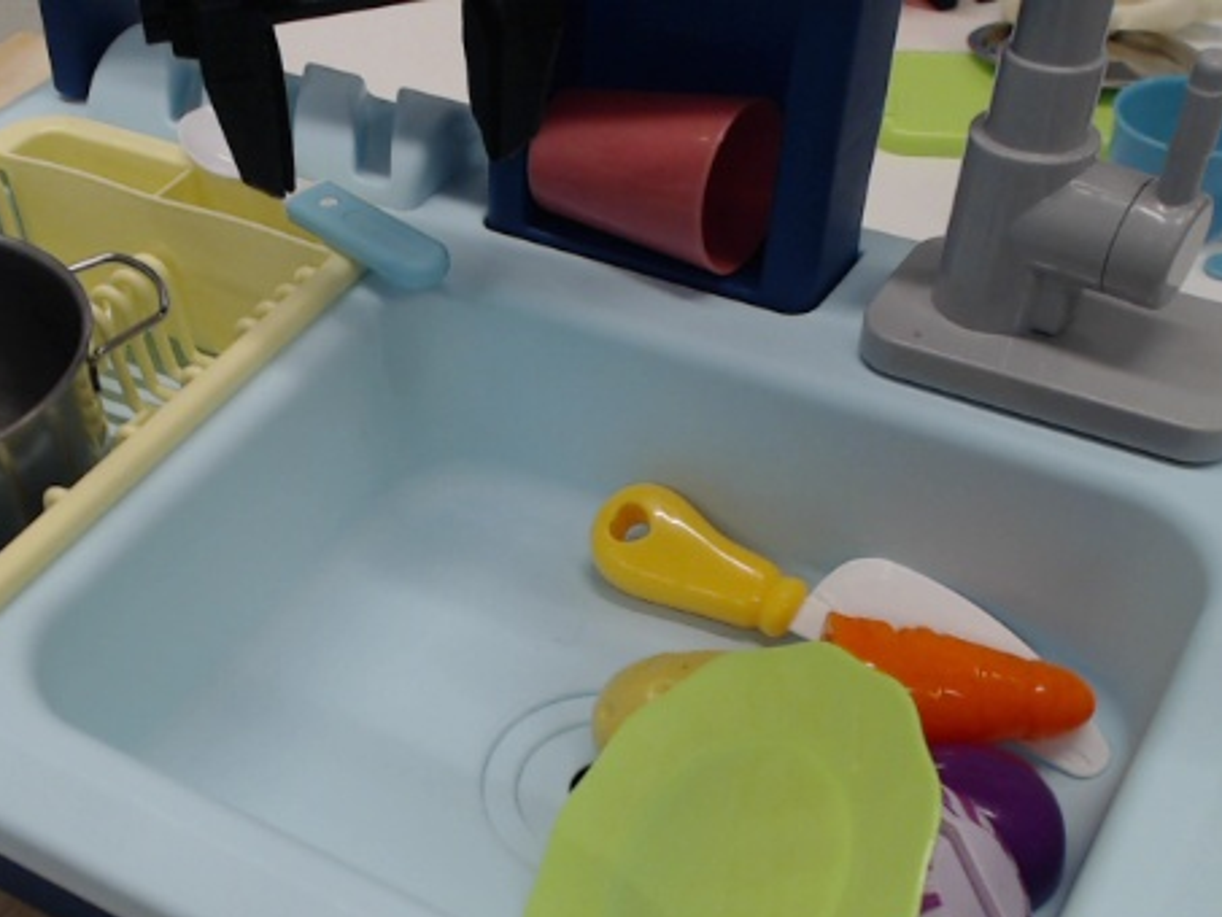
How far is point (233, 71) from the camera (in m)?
0.36
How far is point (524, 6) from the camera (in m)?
0.37
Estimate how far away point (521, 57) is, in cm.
37.8
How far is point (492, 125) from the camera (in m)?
0.39
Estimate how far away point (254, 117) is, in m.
0.38
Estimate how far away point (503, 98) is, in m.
0.39
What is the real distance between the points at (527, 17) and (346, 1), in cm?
4.1
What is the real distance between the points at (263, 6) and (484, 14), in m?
0.05
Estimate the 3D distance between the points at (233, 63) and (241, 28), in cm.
0.9
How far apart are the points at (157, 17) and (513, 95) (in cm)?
8.4
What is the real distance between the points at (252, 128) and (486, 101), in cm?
5.6
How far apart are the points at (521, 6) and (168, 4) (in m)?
0.08
